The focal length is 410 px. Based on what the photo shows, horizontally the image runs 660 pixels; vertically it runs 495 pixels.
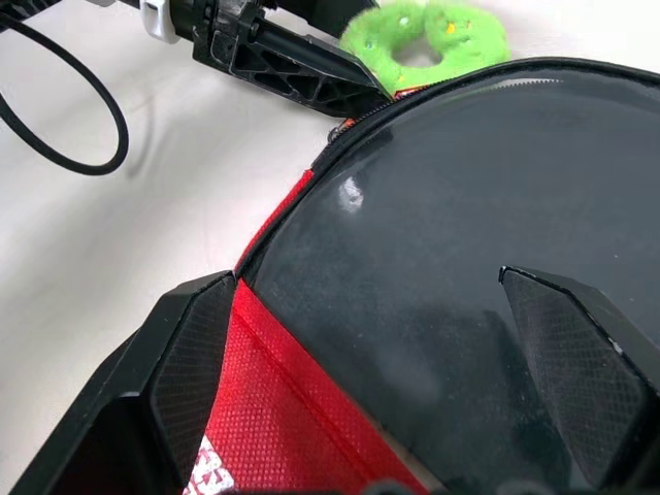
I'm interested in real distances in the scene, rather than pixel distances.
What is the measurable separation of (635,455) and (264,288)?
0.114m

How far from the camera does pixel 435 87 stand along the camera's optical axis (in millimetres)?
181

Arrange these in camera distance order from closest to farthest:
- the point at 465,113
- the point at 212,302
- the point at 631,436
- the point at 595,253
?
the point at 631,436 < the point at 212,302 < the point at 595,253 < the point at 465,113

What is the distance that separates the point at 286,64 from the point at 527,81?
0.358ft

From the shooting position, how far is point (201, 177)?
21.5cm

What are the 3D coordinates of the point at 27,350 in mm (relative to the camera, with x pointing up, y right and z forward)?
(-45, -130, 176)

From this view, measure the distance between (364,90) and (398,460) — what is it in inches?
6.23

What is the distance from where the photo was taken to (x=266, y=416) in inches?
4.74

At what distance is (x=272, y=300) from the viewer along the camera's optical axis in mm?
145

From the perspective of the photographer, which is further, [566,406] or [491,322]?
[491,322]

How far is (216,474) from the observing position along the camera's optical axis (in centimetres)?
11.5

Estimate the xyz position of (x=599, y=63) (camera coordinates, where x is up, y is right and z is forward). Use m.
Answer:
(0.077, 0.115, 0.167)

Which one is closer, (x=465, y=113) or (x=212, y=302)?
(x=212, y=302)

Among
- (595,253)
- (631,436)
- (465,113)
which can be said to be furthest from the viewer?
(465,113)

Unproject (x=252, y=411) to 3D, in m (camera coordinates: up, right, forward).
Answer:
(-0.050, -0.022, 0.122)

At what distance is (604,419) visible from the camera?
66 mm

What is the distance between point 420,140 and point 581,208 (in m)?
0.064

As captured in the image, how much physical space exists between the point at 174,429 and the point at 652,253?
140 millimetres

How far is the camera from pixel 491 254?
0.432 feet

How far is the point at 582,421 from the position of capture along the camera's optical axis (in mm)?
72

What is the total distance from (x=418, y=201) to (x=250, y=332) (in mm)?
76

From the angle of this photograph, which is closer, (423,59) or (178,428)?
(178,428)

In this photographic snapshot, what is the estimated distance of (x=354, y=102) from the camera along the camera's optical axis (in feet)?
0.664
